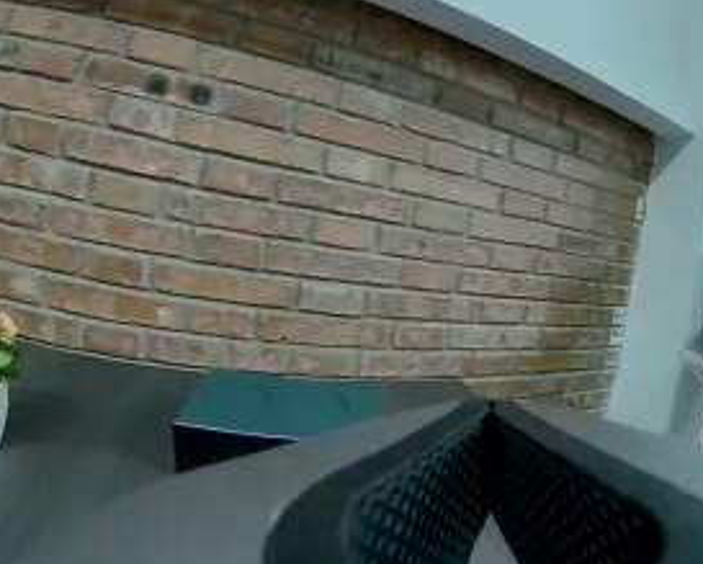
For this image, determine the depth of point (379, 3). 554 millimeters
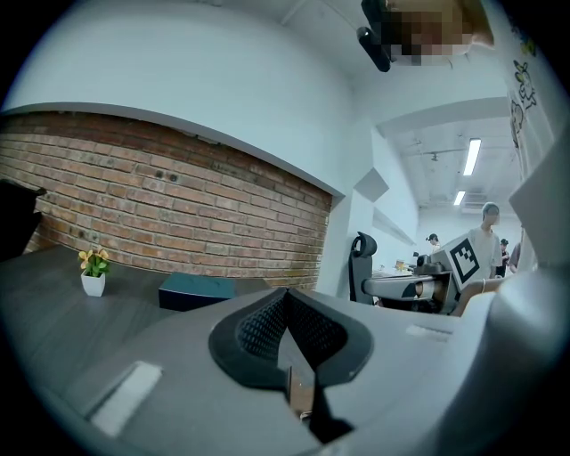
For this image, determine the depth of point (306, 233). 946 millimeters
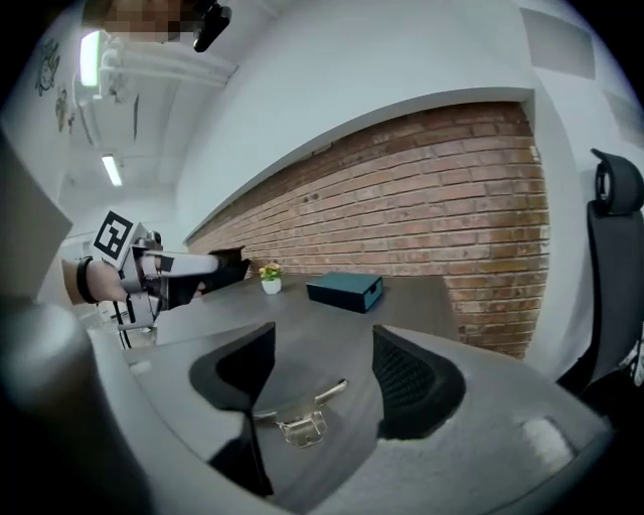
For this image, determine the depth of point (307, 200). 823 millimeters
